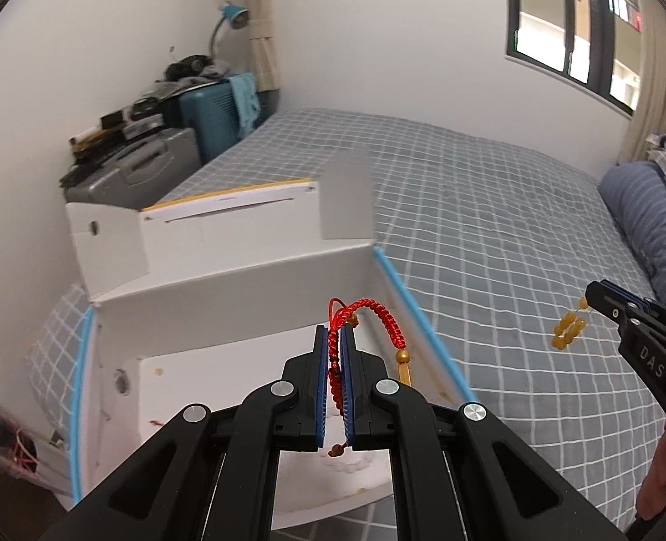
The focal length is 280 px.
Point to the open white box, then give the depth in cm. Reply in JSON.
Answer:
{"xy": [244, 287], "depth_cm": 28.6}

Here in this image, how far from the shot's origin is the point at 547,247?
0.533 m

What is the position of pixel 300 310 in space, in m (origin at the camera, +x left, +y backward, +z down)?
(0.040, -0.338, 0.049)

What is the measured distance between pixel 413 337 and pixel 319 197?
1.122ft

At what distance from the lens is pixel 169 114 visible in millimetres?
732

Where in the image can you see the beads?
(567,331)

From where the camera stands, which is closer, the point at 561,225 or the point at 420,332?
the point at 420,332

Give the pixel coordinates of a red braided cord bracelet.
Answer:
[383, 318]

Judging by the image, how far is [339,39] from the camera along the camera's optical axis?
86.1 centimetres

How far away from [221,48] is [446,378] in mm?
1451

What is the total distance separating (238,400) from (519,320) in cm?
42.3

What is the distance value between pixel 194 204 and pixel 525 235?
28.63 inches

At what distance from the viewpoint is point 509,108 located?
2.717 ft

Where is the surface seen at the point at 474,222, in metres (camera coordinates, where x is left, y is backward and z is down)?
(-0.330, -0.587, -0.111)

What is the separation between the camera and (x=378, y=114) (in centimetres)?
102.5

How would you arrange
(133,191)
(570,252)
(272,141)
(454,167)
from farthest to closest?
(272,141) > (454,167) > (133,191) > (570,252)

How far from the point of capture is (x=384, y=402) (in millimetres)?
71

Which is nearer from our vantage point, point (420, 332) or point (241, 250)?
point (420, 332)

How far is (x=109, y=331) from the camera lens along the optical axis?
244 millimetres

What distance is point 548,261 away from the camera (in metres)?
0.493
